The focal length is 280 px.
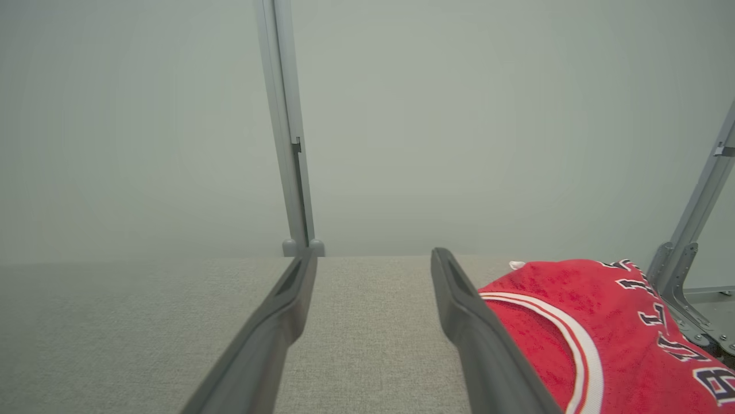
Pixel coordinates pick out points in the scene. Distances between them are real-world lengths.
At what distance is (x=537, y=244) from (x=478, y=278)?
0.486 m

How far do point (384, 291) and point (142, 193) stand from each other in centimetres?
72.7

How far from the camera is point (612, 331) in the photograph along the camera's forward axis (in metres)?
0.203

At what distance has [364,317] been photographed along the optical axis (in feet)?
1.012

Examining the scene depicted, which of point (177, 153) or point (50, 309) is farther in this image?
point (177, 153)

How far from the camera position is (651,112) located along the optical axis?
60.0cm

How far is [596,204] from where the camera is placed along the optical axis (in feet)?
2.288

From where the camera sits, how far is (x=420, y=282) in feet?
1.227

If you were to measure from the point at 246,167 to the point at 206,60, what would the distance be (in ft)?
0.772

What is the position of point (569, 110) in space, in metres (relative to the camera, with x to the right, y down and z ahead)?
(0.451, -0.262, 0.611)

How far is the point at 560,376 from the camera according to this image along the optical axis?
0.621 feet

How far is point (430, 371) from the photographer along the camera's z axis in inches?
9.74

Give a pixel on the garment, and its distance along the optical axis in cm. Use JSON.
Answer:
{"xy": [603, 333], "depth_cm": 20.0}

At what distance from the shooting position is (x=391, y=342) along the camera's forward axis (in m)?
0.276

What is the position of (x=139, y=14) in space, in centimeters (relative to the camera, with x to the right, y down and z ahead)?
(-46.8, -44.7, 56.2)

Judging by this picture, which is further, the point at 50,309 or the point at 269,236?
the point at 269,236

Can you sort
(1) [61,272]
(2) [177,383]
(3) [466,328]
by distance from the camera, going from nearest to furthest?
(3) [466,328] → (2) [177,383] → (1) [61,272]

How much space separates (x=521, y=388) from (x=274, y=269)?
38.2 cm

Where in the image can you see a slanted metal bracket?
(688, 242)
